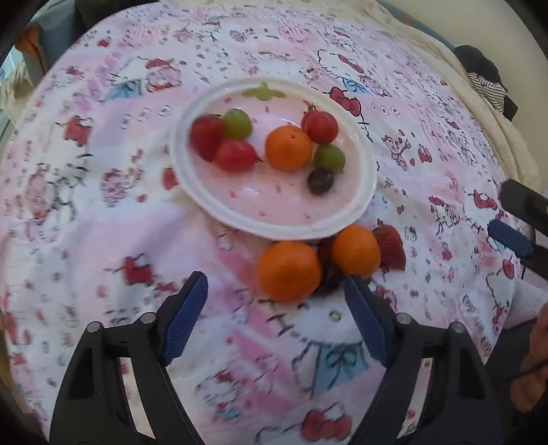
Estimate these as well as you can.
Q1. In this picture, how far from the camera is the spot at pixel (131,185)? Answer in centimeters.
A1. 15.3

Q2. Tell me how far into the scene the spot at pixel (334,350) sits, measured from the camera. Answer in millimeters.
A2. 123

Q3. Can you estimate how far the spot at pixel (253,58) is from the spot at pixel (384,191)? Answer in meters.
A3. 0.263

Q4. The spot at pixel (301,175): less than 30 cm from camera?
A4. yep

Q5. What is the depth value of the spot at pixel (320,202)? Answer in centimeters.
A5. 18.7

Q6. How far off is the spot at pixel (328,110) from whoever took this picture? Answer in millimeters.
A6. 220

